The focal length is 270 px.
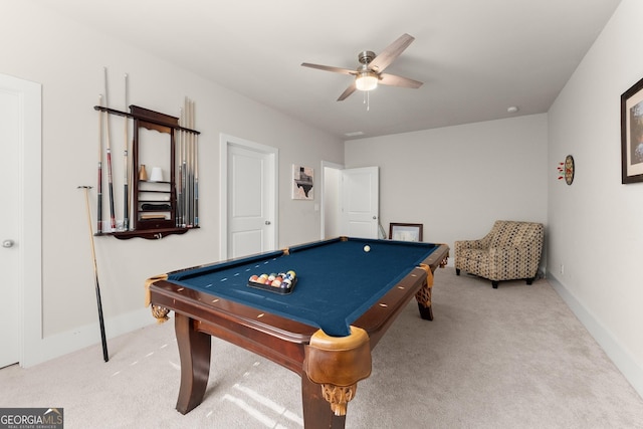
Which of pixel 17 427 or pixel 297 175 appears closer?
pixel 17 427

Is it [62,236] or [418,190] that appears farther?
[418,190]

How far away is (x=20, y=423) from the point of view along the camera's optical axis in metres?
1.43

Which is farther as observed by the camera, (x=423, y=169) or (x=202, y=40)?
(x=423, y=169)

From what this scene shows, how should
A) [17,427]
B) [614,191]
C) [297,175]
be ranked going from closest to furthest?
1. [17,427]
2. [614,191]
3. [297,175]

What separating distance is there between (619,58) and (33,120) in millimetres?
4217

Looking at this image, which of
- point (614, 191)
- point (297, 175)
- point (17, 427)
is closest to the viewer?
point (17, 427)

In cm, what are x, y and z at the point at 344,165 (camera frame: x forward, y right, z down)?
(591, 50, -108)

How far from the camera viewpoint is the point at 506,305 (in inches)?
118

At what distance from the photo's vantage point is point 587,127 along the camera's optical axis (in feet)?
8.42

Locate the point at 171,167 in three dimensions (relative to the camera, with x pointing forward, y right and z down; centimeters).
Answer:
(270, -151, -47)

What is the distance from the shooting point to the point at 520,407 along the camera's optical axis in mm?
1479

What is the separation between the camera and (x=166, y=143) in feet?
8.76

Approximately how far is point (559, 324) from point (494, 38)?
2635 mm

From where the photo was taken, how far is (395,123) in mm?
4629

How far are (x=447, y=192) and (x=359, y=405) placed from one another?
167 inches

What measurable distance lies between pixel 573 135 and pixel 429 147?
2223mm

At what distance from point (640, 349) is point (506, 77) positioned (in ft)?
8.82

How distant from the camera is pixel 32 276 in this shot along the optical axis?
1.92 m

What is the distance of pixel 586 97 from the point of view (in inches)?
101

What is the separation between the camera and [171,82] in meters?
2.71

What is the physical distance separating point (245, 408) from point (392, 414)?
794mm

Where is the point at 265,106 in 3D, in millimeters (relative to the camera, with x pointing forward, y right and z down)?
(3822, -791, -1525)
